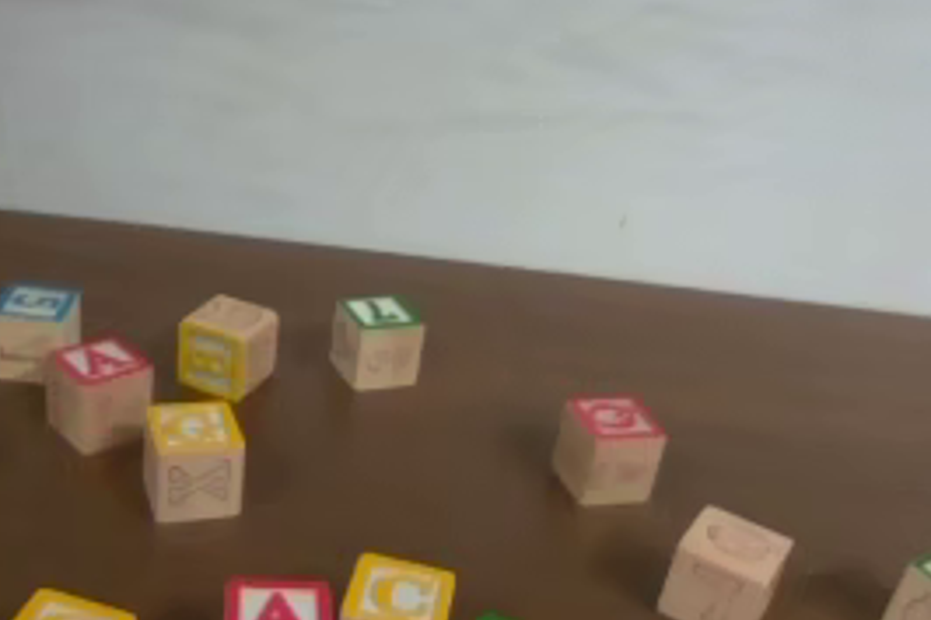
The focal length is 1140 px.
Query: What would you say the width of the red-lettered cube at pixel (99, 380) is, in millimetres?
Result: about 37 millimetres
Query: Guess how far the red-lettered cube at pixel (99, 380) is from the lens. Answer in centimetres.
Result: about 41.9 centimetres
